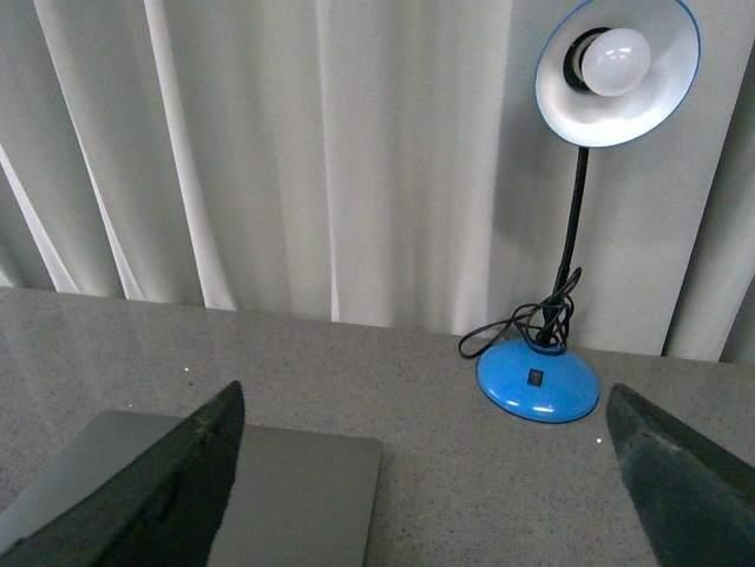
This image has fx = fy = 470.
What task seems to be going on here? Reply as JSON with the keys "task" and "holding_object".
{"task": "unclear, the gripper is open above a tabletop", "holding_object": false}
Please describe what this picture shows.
A lamp with a blue base and a white-lined shade stands on a speckled grey surface in front of a pale curtain, with a flat dark grey slab at the lower left and blurry dark gripper fingers at the sides.
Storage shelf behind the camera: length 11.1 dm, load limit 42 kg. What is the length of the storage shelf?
11.1 dm
In order to align with the spot at (301, 497), should the arm translate left or right?
left
How far should the end effector advance along its axis to be level with the spot at (301, 497) (cm)? Just the number.
18.8
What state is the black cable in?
Loosely coiled and bunched up
